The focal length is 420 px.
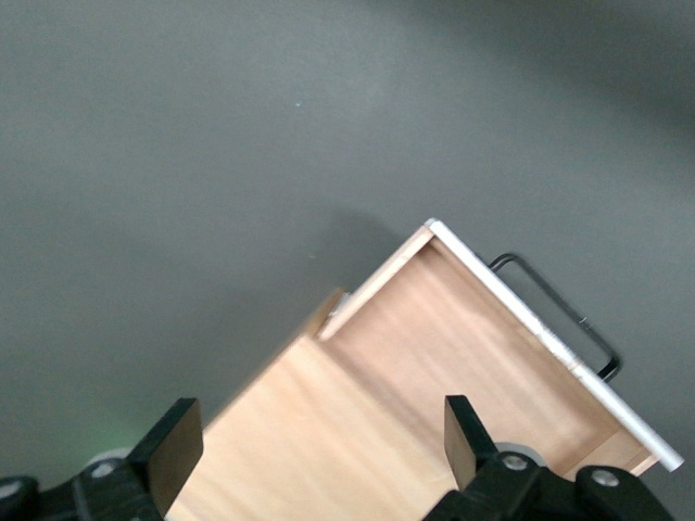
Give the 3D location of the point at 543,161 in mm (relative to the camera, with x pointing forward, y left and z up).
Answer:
(535, -246, 133)

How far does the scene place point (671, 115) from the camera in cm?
50.7

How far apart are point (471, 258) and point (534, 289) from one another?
232mm

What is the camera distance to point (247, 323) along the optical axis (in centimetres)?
62.8

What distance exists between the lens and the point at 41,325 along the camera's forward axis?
2.221 feet

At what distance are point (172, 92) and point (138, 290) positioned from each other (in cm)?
29.6

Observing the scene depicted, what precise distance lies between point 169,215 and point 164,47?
0.757 ft

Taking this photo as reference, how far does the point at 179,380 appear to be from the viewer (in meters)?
0.660

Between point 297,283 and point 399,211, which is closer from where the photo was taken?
point 399,211

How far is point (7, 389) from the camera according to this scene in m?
0.708

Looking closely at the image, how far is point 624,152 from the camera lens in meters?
0.520

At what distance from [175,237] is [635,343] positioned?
0.659 meters

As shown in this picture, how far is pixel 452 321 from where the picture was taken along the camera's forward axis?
458 millimetres

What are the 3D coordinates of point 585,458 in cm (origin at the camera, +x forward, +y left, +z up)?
(46.8, -26.4, -21.7)

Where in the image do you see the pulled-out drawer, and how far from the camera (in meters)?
[479,347], 0.459 meters

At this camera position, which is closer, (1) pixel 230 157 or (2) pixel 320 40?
(2) pixel 320 40

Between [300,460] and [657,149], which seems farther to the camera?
[657,149]

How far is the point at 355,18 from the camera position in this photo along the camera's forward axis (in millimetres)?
535
